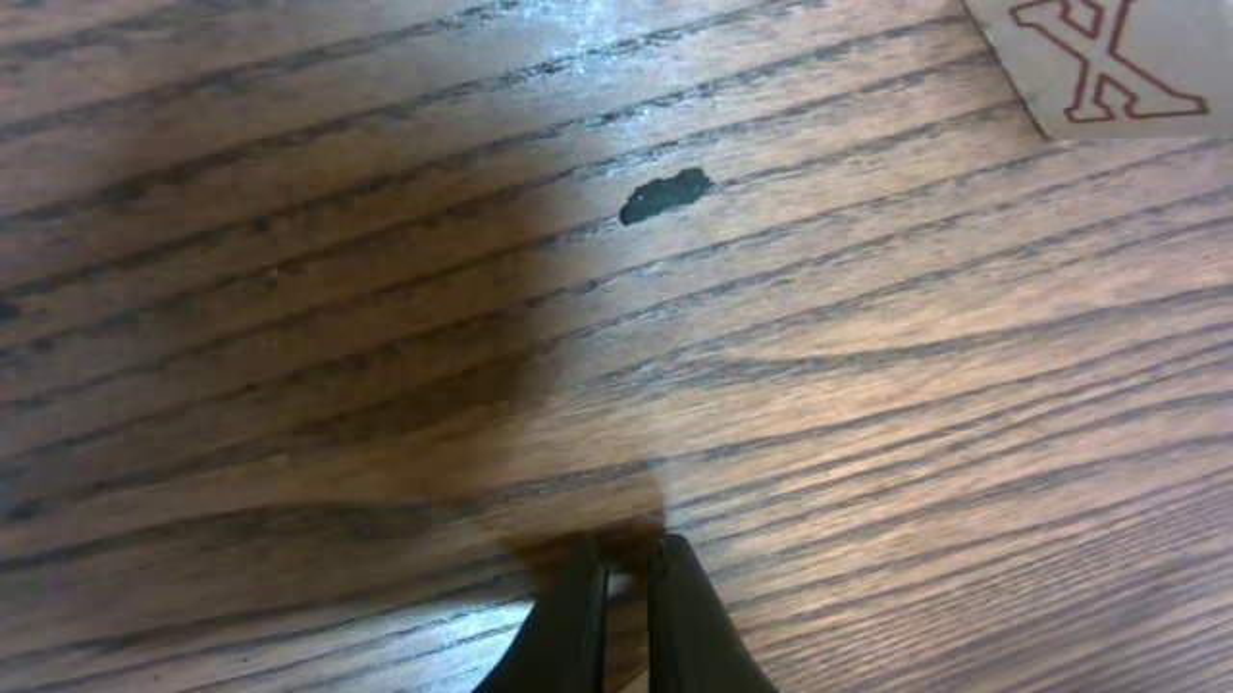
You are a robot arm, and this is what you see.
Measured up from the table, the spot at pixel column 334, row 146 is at 0 millimetres.
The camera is 83 millimetres above the table.
